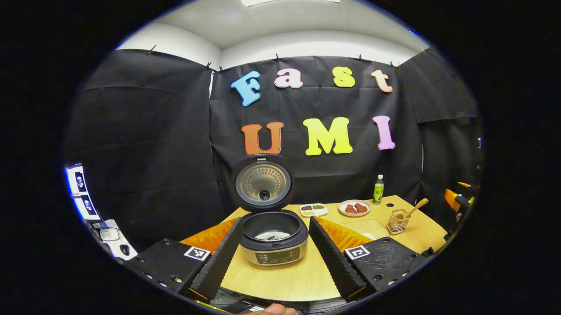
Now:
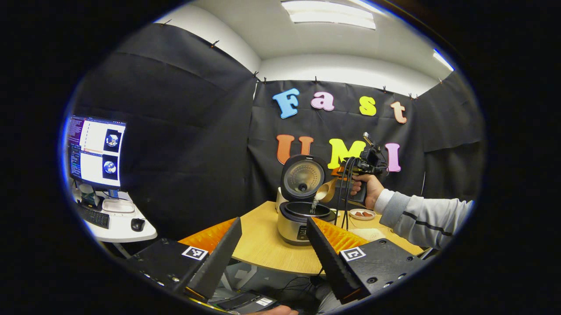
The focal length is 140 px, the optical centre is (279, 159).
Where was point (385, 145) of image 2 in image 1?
[373, 118]
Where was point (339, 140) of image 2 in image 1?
[315, 119]
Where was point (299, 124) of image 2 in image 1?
[265, 109]
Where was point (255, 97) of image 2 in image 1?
[212, 89]
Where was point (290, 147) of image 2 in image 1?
[258, 138]
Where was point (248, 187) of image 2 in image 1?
[223, 190]
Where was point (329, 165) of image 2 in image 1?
[308, 151]
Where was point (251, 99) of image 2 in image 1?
[207, 93]
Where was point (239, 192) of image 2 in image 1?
[216, 196]
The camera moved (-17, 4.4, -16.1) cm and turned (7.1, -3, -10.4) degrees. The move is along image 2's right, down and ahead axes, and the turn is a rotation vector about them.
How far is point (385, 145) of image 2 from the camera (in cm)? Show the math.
In image 1: (373, 118)
Lens distortion: too large to triangulate
Depth by eye ≈ 94.8 cm
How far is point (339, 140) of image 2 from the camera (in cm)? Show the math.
In image 1: (315, 119)
Lens distortion: too large to triangulate
Depth by eye ≈ 109.3 cm
